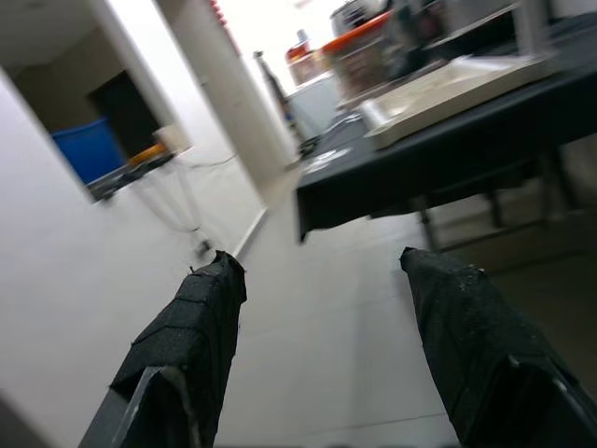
**What is the depth value of the surface at (183, 335), in m?**
0.069

**How far does the camera sit from the surface at (465, 324), in m?**
0.072

**please estimate depth for the surface at (438, 270)
(in m)**
0.086

**Work out how far the surface at (451, 72) is from the surface at (476, 298). (in m)**
1.216

**Is the surface at (506, 72) more in the foreground than the surface at (476, 298)?**
no

**Find the distance between the surface at (442, 120) and the camera. (in m)**
0.812

